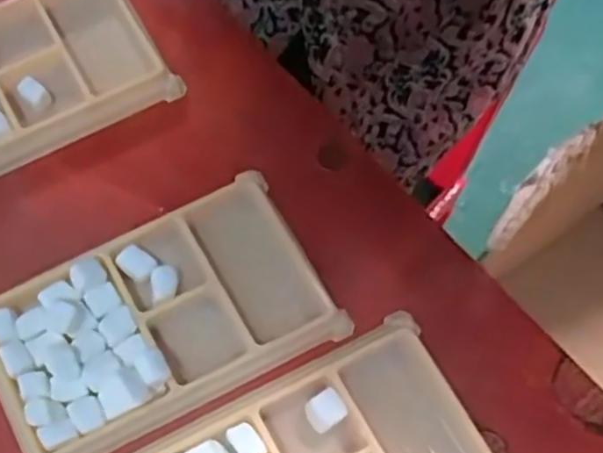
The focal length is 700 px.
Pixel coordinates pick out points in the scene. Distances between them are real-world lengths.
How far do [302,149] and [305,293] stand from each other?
6.8 cm

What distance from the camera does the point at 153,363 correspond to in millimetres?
248

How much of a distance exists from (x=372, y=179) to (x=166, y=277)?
10.1cm

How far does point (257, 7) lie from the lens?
422 mm

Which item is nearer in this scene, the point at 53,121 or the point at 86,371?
the point at 86,371

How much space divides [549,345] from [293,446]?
0.362 ft

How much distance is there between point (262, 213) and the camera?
298 mm

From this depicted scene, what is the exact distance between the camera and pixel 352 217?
0.307 m

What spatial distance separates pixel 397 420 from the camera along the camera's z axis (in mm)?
271

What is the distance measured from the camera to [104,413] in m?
0.242

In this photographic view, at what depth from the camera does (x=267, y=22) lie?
42.5cm

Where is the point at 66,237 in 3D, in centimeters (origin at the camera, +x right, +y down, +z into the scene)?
(-9.7, 0.4, 27.9)

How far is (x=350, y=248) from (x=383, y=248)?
0.52 inches

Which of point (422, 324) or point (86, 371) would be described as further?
point (422, 324)

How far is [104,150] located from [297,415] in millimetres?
140

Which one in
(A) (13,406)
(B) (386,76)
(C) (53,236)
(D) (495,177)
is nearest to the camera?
(A) (13,406)

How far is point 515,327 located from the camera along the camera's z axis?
29.8 cm

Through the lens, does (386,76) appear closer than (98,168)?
No

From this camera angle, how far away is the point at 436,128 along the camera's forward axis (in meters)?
0.491

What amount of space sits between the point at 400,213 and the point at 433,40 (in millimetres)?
183

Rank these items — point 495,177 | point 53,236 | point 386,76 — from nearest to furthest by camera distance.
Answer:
point 53,236 < point 386,76 < point 495,177

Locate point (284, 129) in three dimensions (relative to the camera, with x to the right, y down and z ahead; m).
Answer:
(-0.009, -0.041, 0.320)

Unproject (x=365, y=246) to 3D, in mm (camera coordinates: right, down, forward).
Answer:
(25, 9, 302)
